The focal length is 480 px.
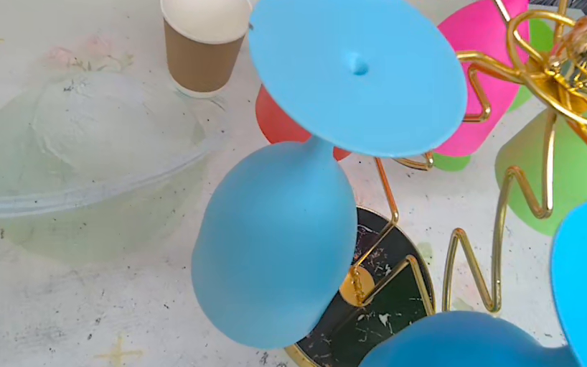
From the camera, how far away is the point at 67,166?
1.471 feet

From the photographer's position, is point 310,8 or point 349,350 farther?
point 349,350

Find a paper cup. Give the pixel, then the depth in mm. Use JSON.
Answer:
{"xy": [203, 35], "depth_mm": 451}

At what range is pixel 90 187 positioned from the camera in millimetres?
443

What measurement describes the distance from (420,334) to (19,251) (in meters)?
0.328

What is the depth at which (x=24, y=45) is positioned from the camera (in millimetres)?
499

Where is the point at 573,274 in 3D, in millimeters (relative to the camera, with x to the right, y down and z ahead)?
(80, 24, 135)

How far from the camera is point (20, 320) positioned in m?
0.381

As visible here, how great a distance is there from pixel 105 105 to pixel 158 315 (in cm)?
20.5

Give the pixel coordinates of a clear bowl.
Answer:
[62, 177]

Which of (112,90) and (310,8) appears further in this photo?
(112,90)

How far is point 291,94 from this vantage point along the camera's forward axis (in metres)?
0.140

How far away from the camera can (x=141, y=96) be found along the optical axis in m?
0.503

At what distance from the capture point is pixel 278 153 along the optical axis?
0.211 meters

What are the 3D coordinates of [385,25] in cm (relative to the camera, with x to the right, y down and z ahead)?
(3.3, -5.3, 16.9)

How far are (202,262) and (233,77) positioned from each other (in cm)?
33.5

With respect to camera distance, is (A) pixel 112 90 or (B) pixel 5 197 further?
(A) pixel 112 90

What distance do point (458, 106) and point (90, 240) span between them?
354 mm

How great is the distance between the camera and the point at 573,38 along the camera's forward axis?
0.199 meters
